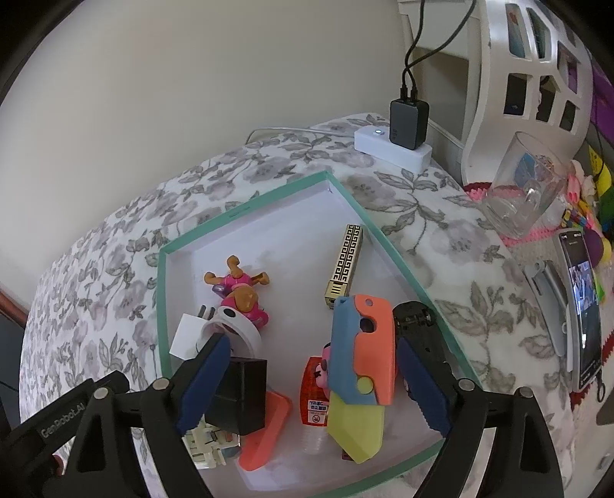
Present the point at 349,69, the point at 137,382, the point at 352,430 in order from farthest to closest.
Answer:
the point at 349,69 → the point at 137,382 → the point at 352,430

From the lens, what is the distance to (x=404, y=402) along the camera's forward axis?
0.148 meters

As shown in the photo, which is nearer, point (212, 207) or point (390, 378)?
point (390, 378)

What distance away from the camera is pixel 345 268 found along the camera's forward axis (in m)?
0.196

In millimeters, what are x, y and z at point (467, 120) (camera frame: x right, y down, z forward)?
(245, -235, 252)

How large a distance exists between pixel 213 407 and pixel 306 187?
0.808ft

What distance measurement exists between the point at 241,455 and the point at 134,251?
0.344 meters

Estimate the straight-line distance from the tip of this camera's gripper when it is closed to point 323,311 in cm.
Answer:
7.3

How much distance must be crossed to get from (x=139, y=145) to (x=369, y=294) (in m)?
0.537

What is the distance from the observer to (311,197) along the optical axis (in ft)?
0.921

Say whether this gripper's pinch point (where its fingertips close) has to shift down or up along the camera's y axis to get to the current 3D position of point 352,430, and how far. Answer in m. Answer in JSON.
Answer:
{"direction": "down", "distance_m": 0.052}

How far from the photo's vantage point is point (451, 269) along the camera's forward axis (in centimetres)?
19.9

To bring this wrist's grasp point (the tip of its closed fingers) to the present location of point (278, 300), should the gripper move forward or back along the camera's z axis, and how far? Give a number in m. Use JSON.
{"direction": "forward", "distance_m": 0.086}

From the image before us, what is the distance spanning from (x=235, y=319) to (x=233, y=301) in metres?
0.022

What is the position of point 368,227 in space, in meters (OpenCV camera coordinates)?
(0.055, -0.041, 0.220)

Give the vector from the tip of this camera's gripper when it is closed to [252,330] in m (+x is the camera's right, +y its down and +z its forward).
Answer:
(-0.044, 0.008, 0.036)

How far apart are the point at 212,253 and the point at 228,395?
18.3 centimetres

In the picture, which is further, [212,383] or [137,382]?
[137,382]

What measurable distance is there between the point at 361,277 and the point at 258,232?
130 millimetres

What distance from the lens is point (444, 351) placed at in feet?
0.506

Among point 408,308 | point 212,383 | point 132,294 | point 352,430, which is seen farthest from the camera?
point 132,294

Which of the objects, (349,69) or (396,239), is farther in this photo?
(349,69)

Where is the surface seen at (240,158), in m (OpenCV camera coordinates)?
(-0.129, -0.201, 0.379)

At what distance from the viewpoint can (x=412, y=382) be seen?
0.273 ft

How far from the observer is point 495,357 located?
14.7 centimetres

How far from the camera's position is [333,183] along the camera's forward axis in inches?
10.26

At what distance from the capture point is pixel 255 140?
0.433 metres
